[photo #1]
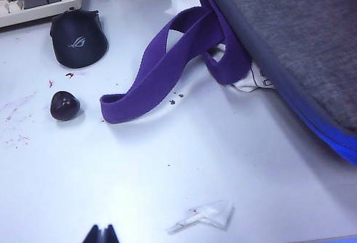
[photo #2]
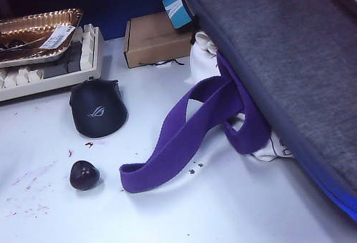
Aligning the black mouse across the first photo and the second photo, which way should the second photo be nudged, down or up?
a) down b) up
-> b
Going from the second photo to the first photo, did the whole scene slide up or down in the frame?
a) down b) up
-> b
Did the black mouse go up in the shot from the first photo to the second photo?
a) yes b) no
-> b
